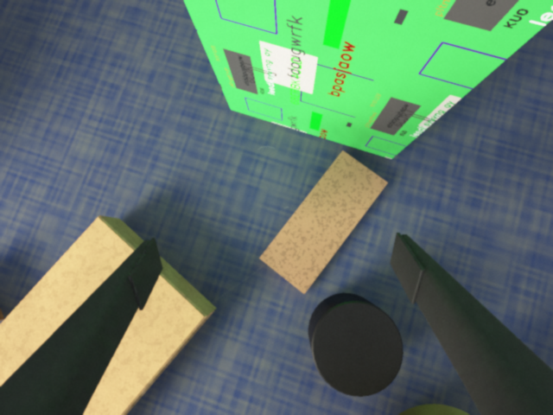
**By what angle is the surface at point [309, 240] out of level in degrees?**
~0 degrees

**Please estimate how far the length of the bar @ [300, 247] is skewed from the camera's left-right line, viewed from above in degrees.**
~52 degrees

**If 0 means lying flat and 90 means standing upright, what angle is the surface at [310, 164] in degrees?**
~0 degrees

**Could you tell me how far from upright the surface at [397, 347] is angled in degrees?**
~89 degrees

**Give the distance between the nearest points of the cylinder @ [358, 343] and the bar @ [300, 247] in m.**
~0.008 m

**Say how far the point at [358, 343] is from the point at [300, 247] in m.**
~0.046 m

